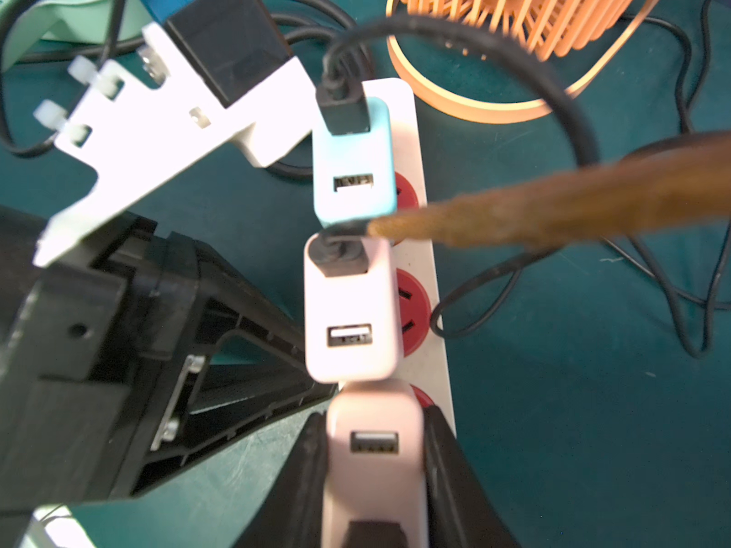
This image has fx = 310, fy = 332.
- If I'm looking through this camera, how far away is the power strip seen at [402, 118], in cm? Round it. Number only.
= 18
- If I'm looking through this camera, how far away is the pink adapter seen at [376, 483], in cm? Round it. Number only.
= 8
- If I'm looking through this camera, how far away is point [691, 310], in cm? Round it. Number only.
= 16
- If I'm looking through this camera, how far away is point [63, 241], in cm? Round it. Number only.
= 8
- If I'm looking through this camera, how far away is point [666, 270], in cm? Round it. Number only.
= 16
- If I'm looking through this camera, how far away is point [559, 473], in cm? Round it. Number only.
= 15
